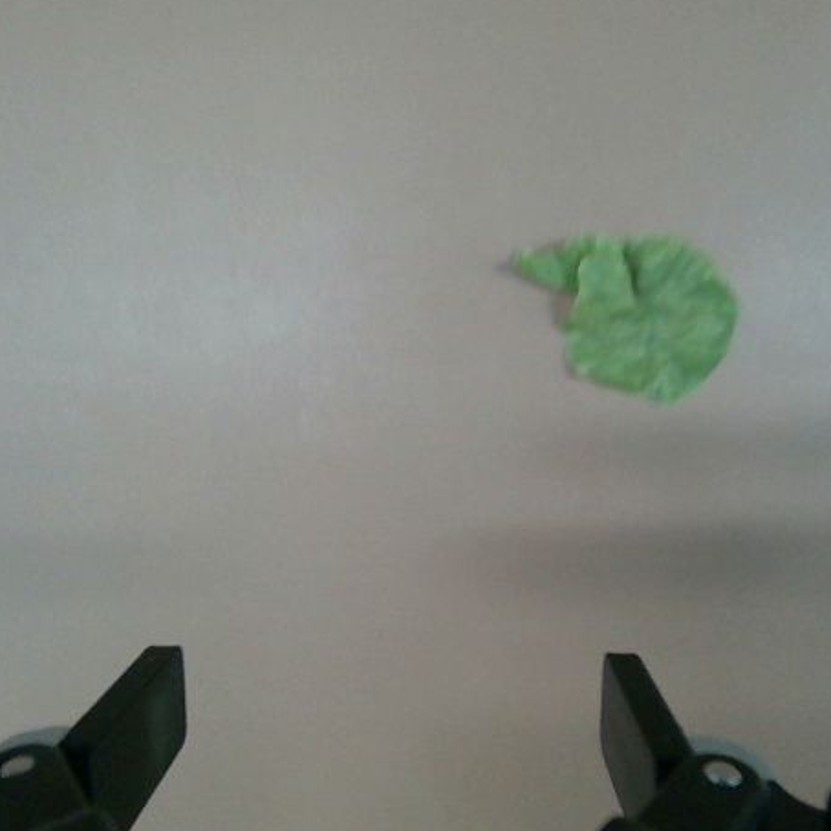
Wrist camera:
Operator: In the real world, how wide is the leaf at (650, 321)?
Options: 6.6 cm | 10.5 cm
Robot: 10.5 cm
